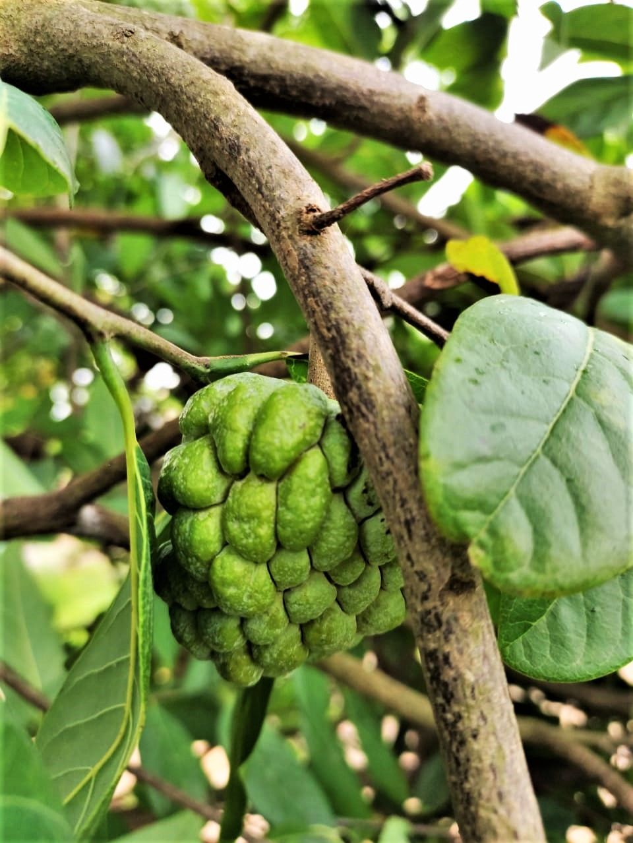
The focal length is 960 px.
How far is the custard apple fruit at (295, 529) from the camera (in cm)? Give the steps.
Opposite edges: (248, 372), (248, 687)
Actual size ≈ 7.7 cm
Apparent size = 687 − 372 = 315 px
Depth = focal length × actual size / apparent size = 960 × 7.7 / 315 = 23.5 cm
